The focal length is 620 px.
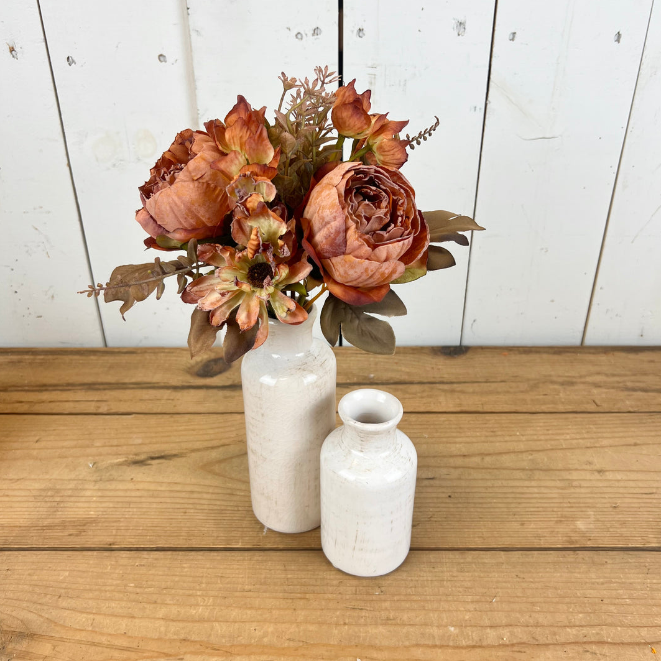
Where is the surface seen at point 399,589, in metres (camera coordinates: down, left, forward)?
(0.25, -0.07, 0.61)

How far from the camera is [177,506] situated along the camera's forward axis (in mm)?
712

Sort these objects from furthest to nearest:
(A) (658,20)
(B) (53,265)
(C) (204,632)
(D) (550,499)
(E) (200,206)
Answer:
1. (B) (53,265)
2. (A) (658,20)
3. (D) (550,499)
4. (C) (204,632)
5. (E) (200,206)

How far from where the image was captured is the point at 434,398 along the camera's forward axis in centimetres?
90

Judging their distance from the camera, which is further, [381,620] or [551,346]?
[551,346]

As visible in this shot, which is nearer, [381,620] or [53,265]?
[381,620]

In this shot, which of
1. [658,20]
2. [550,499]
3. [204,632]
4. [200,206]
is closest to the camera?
[200,206]

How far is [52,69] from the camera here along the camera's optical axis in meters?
0.88

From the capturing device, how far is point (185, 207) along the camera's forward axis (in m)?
0.47

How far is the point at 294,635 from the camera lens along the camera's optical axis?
22.0 inches

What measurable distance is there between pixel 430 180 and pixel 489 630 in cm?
64

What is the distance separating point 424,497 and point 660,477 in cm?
29

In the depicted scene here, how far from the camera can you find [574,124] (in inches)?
36.2

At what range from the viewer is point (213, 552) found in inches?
25.7

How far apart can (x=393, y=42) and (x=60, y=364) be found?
2.32 feet

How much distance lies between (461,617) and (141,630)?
294 mm

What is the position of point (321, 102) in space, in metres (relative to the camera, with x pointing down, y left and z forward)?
(-0.18, 0.01, 0.50)

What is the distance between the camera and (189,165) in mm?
463

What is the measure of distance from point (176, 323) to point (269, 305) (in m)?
0.55

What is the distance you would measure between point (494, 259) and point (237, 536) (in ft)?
1.98

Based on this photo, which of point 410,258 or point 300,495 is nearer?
point 410,258

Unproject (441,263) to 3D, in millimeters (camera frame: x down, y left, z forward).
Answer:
(-59, -97, 541)

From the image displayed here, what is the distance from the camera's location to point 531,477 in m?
0.76
